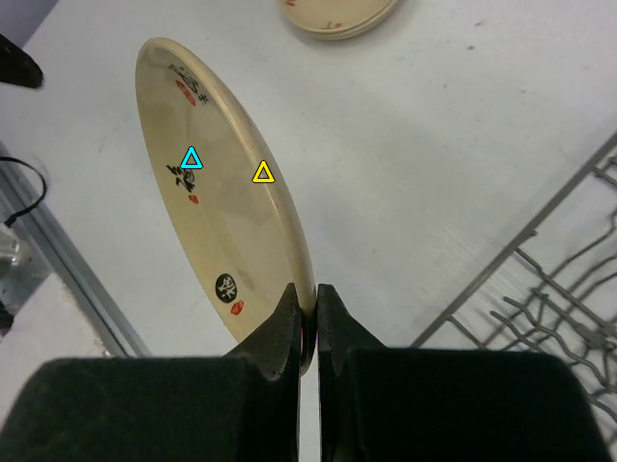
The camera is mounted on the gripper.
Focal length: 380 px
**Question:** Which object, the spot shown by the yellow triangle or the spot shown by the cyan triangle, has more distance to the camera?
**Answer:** The spot shown by the cyan triangle.

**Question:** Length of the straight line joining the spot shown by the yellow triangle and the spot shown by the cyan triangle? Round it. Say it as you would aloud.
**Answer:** Ten centimetres.

